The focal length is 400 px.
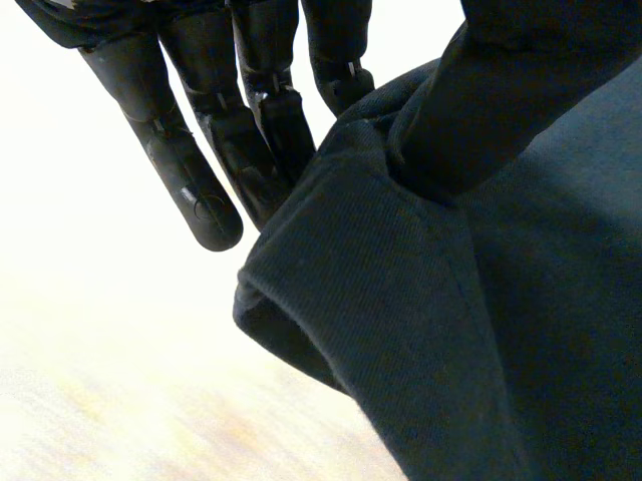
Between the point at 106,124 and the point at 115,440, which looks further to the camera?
the point at 106,124

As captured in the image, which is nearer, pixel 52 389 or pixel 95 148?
pixel 52 389

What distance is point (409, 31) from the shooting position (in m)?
0.737

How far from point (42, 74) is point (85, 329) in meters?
0.481

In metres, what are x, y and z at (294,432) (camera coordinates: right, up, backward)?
(-0.035, -0.239, -0.496)

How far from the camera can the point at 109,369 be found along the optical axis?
1.713 feet

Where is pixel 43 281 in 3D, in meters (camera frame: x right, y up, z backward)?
(-0.402, -0.054, -0.564)

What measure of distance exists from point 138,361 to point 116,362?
0.030m

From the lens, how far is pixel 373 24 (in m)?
0.742

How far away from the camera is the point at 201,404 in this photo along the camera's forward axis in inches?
19.97

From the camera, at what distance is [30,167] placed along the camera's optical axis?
2.063ft

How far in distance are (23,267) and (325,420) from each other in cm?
48.6

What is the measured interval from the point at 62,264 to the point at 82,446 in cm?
25.3

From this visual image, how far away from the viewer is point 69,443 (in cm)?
49.0

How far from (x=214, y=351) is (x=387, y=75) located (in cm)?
54.5

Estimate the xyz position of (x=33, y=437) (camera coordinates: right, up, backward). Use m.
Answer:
(-0.364, -0.245, -0.493)

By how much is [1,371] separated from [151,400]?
0.684 ft

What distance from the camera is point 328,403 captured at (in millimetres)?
508

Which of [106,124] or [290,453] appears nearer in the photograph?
[290,453]

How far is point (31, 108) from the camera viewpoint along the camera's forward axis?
0.670 meters

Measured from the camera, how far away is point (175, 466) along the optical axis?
48.2 cm
